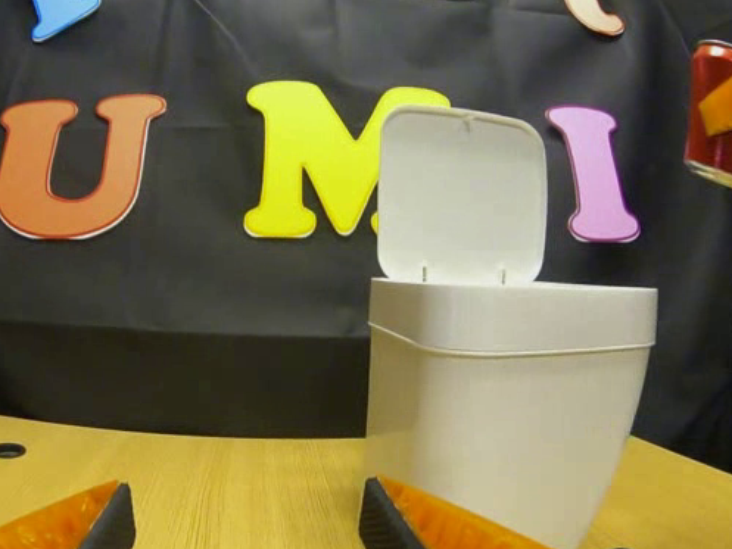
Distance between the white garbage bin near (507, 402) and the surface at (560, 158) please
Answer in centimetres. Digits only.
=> 62.2
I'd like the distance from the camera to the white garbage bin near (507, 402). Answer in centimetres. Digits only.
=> 27.9
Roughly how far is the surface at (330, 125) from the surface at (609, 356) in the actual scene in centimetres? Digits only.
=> 56.3
